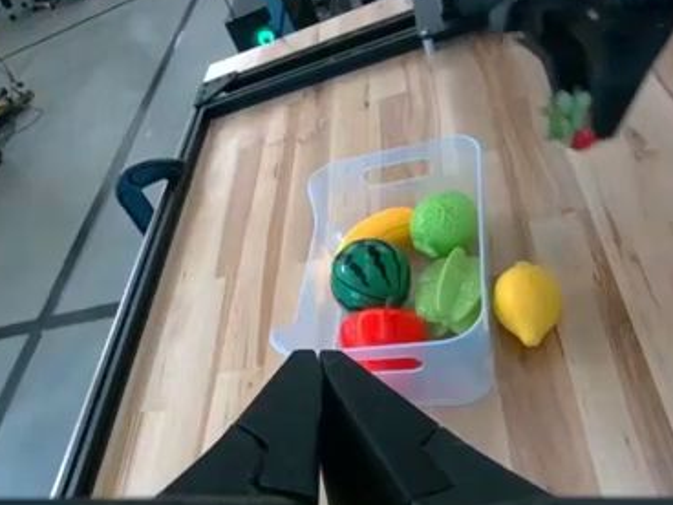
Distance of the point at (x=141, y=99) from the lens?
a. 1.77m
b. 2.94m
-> b.
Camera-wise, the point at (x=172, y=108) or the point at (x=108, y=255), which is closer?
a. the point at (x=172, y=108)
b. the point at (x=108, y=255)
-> b.
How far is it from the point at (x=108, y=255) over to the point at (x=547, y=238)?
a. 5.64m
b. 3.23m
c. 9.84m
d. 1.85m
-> d.
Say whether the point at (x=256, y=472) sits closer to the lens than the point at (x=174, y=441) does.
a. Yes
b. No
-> a.
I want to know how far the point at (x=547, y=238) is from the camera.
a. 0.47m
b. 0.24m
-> a.
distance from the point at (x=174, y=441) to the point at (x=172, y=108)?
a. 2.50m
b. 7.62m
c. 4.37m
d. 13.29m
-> a.
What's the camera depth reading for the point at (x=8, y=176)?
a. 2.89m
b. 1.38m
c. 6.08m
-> a.
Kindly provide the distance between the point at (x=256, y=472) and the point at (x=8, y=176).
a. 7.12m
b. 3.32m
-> b.
